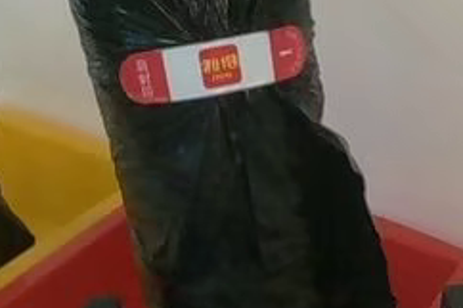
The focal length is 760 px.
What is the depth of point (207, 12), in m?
0.15
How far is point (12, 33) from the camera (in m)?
0.48
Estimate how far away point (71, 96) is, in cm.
48.0
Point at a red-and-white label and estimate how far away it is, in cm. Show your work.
Location: (259, 58)
Edges: (209, 42), (219, 94)
Apparent size = sqrt((219 - 209)^2 + (94 - 42)^2) = 53 px
Physical size ≈ 1.1 cm
Distance = focal length * physical size / apparent size = 760 * 1.1 / 53 = 15.8 cm
